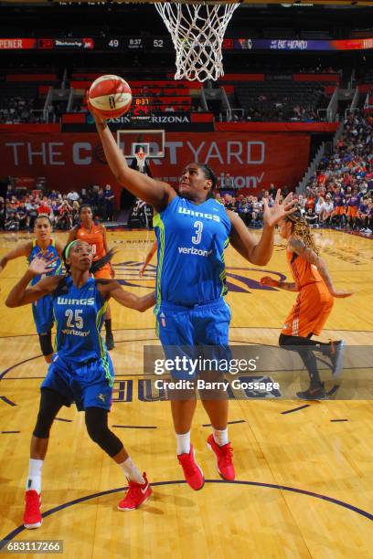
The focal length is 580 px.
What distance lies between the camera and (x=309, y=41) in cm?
3128

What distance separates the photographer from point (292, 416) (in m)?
5.23

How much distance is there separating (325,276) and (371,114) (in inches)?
961

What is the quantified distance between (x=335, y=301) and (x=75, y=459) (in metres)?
6.62

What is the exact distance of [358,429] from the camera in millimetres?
4949

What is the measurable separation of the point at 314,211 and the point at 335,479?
742 inches

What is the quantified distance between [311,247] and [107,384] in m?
2.75

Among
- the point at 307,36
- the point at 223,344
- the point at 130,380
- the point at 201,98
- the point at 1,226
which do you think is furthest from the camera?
the point at 307,36

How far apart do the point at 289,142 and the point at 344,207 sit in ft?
17.7

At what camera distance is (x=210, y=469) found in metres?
4.30

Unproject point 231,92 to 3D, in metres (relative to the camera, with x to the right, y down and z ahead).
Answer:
(2.38, -9.84, 30.41)

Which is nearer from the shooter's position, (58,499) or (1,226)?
(58,499)

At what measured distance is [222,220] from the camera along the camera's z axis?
359 centimetres

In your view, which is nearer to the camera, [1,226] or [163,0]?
[163,0]

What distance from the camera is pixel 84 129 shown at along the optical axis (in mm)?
24172

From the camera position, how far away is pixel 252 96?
100.0 feet

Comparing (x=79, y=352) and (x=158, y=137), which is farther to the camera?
(x=158, y=137)

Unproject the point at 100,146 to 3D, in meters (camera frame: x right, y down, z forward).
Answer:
(-3.63, -5.59, 24.30)

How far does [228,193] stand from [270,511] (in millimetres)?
19875

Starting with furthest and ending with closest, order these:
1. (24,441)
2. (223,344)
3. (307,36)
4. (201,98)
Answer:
(307,36) > (201,98) > (24,441) > (223,344)

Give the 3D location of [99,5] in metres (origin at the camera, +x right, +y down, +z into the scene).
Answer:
(-4.66, -14.62, 30.84)

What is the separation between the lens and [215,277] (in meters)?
3.54

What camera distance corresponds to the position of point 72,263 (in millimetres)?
3838
